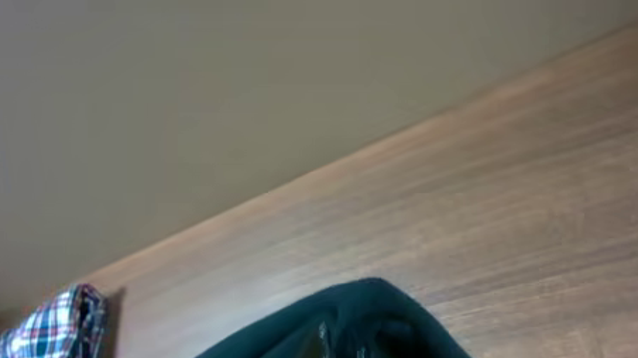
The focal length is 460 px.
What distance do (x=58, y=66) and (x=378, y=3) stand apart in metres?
0.329

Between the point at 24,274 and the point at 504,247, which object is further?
the point at 24,274

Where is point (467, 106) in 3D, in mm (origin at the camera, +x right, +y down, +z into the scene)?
(180, -88, 539)

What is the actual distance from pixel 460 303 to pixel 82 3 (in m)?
0.446

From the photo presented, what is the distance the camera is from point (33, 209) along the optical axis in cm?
68.5

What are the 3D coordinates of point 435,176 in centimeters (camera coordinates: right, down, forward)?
(13.5, -0.2, 52.0)

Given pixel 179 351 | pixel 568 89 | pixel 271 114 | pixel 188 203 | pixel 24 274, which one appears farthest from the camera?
pixel 24 274

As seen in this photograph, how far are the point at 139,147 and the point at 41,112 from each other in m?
0.108

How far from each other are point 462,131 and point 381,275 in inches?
7.53

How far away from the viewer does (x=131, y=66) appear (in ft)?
1.589

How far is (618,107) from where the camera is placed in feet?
1.405

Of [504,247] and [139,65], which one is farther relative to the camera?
[139,65]

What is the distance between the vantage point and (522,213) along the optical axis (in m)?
0.438

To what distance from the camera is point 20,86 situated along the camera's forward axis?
1.639 feet

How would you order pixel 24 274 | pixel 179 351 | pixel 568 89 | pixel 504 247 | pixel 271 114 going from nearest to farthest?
pixel 504 247 → pixel 568 89 → pixel 271 114 → pixel 179 351 → pixel 24 274

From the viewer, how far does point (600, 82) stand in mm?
453

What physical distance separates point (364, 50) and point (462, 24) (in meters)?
0.103

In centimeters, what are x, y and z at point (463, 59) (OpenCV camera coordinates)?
(16.1, -13.3, 49.6)

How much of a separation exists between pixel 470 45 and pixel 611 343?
314 millimetres

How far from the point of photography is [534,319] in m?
0.388

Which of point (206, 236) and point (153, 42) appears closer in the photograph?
point (153, 42)

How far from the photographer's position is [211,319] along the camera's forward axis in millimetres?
624

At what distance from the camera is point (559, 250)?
402 mm
